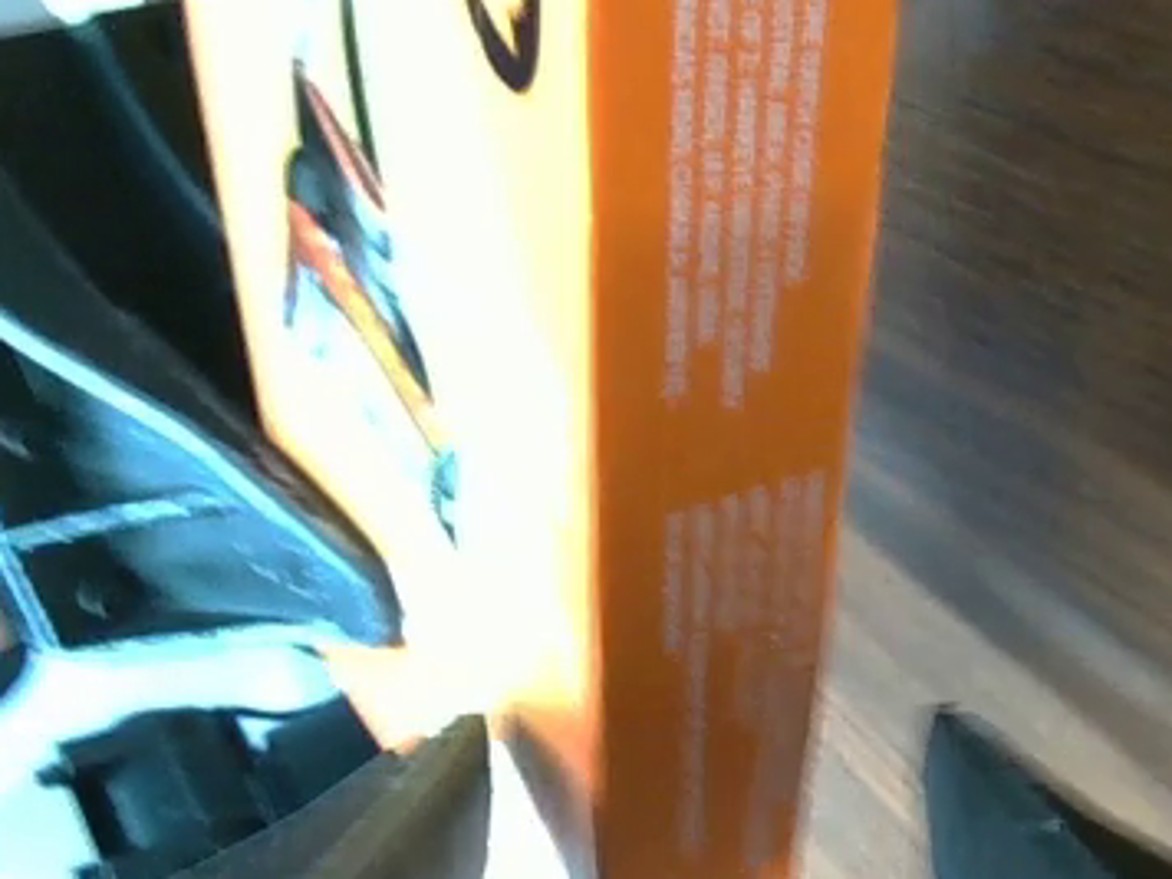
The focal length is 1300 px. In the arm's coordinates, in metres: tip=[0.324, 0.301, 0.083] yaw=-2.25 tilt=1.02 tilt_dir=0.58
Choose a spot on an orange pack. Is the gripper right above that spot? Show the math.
Orange pack: at (548, 27)
Spot straight below the gripper: (1132, 546)
Offset right in the picture ≈ 0.009 m (measured in the arm's xy plane; from this camera angle, the point appears left of the landing spot)
Offset up in the picture ≈ 0.080 m
Picture right, in the arm's axes = (cos(yaw), sin(yaw)) = (cos(-2.25), sin(-2.25)) = (-0.628, -0.778)
Picture up, in the arm's axes = (-sin(yaw), cos(yaw)) = (0.778, -0.628)
Move = offset right · picture right + offset up · picture up = 0.009 · (-0.628, -0.778) + 0.080 · (0.778, -0.628) = (0.057, -0.057) m
New position = tip + move = (0.324, 0.301) + (0.057, -0.057) = (0.381, 0.244) m
Distance to move = √(0.057² + (-0.057)²) = 0.081 m
Lined up (within 0.02 m)? 0.081 ≥ 0.02, so no
